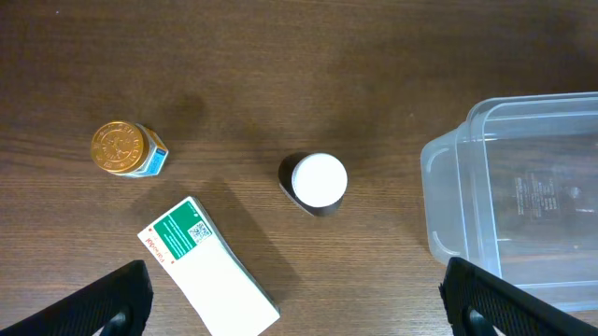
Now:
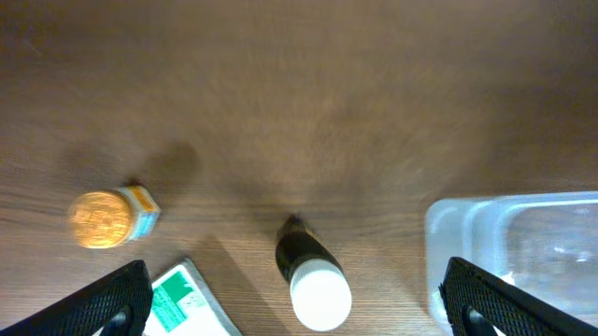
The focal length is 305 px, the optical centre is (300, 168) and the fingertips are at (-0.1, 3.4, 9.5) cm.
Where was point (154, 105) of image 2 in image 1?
[165, 62]
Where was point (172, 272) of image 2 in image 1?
[182, 202]
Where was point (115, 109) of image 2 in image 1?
[129, 66]
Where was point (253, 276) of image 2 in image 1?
[258, 216]
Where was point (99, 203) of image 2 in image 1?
[117, 131]
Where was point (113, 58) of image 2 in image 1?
[127, 20]
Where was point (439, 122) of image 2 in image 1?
[427, 72]
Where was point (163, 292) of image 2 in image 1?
[172, 221]
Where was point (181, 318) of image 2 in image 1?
[190, 246]
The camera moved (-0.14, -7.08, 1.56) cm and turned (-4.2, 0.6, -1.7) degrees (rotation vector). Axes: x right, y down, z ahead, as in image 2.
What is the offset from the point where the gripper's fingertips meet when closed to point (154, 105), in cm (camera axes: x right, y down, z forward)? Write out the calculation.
Same point in image 1: (165, 62)
Lens distortion: small
With the camera's turn undone = (165, 62) rotated by (4.2, -0.6, 1.7) degrees = (161, 31)
Parallax in y = 31 - 105 = -74 px
Pixels from centre = 31 - 168 = -137 px
Depth = (focal length * move down - pixels from centre * move ahead) / parallax = (305 * (-7.08) - (-137) * 1.56) / (-74) = (-2159.4 - (-213.72)) / (-74) = -1945.68 / (-74) = 26.3 cm
Right of the camera = (x - centre x) * depth / focal length = (154 - 300) * 26.3 / 305 = -12.6 cm
Down from the camera = (y - centre y) * depth / focal length = (105 - 168) * 26.3 / 305 = -5.4 cm
Offset = (right, down, depth) - fingertips = (-12.6, -5.4, 26.3) - (-0.1, 3.4, 9.5) = (-12.5, -8.8, 16.8) cm
Between the fingers? no
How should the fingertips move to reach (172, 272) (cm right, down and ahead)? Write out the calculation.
Same point in image 1: (182, 202)
Lens distortion: small
With the camera's turn undone = (182, 202) rotated by (4.2, -0.6, 1.7) degrees = (178, 176)
Parallax in y = 176 - 272 = -96 px
Pixels from centre = 176 - 168 = 8 px
Depth = (focal length * move down - pixels from centre * move ahead) / parallax = (305 * (-7.08) - 8 * 1.56) / (-96) = (-2159.4 - 12.48) / (-96) = -2171.88 / (-96) = 22.6 cm
Right of the camera = (x - centre x) * depth / focal length = (172 - 300) * 22.6 / 305 = -9.5 cm
Down from the camera = (y - centre y) * depth / focal length = (272 - 168) * 22.6 / 305 = 7.7 cm
Offset = (right, down, depth) - fingertips = (-9.5, 7.7, 22.6) - (-0.1, 3.4, 9.5) = (-9.4, 4.3, 13.1) cm
Between the fingers? no
